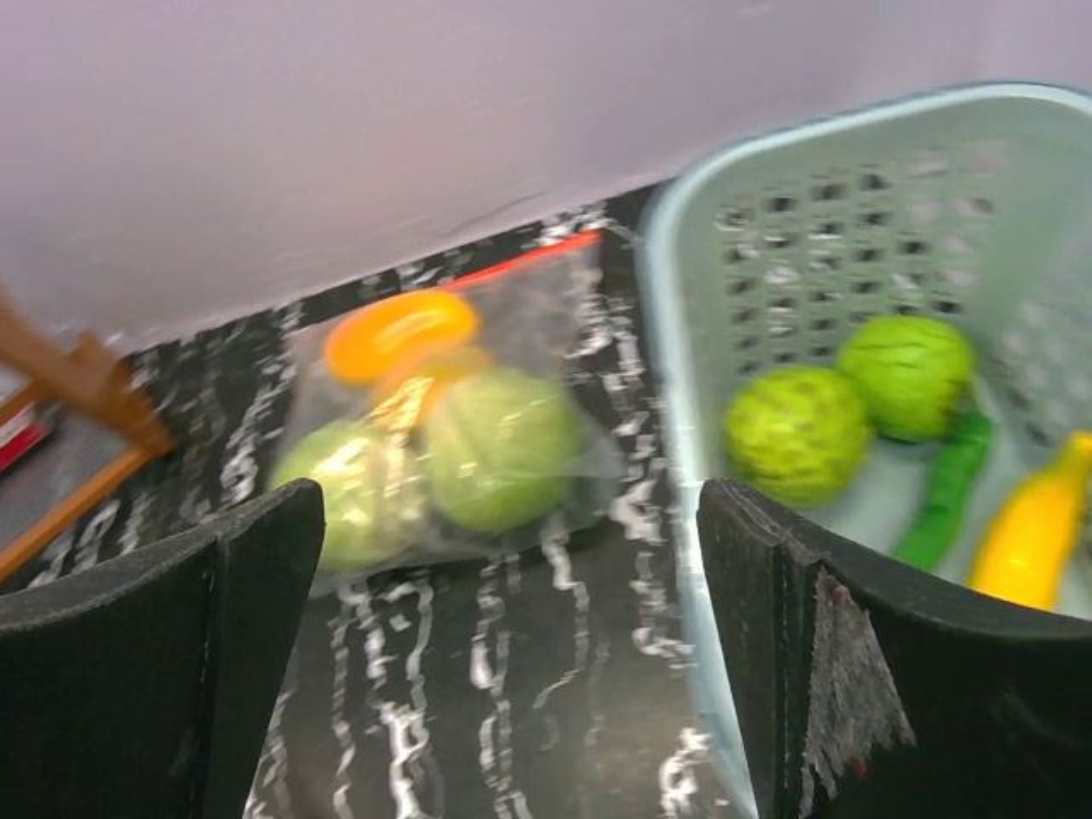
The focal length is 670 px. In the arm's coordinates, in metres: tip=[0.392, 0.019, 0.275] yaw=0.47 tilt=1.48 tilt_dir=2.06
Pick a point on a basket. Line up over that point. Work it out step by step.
Basket: at (942, 205)
Where the gripper would land: (670, 708)
Error right in the picture ≈ 0.172 m
Error up in the picture ≈ 0.189 m
Picture right, in the arm's axes = (cos(yaw), sin(yaw)) = (cos(0.47), sin(0.47)) = (0.892, 0.453)
Picture up, in the arm's axes = (-sin(yaw), cos(yaw)) = (-0.453, 0.892)
Move = error right × picture right + error up × picture up = 0.172 × (0.892, 0.453) + 0.189 × (-0.453, 0.892) = (0.068, 0.247) m
Goal = tip + move = (0.392, 0.019) + (0.068, 0.247) = (0.460, 0.266) m
Length of the move = √(0.068² + 0.247²) = 0.256 m
Lined up to begin with (within 0.02 m)? 0.256 ≥ 0.02, so no
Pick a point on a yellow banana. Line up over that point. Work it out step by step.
Yellow banana: at (1029, 541)
Where the gripper would land: (670, 708)
Error right in the picture ≈ 0.179 m
Error up in the picture ≈ 0.052 m
Picture right, in the arm's axes = (cos(yaw), sin(yaw)) = (cos(0.47), sin(0.47)) = (0.892, 0.453)
Picture up, in the arm's axes = (-sin(yaw), cos(yaw)) = (-0.453, 0.892)
Move = error right × picture right + error up × picture up = 0.179 × (0.892, 0.453) + 0.052 × (-0.453, 0.892) = (0.136, 0.127) m
Goal = tip + move = (0.392, 0.019) + (0.136, 0.127) = (0.528, 0.146) m
Length of the move = √(0.136² + 0.127²) = 0.186 m
Lined up to begin with (within 0.02 m)? 0.186 ≥ 0.02, so no
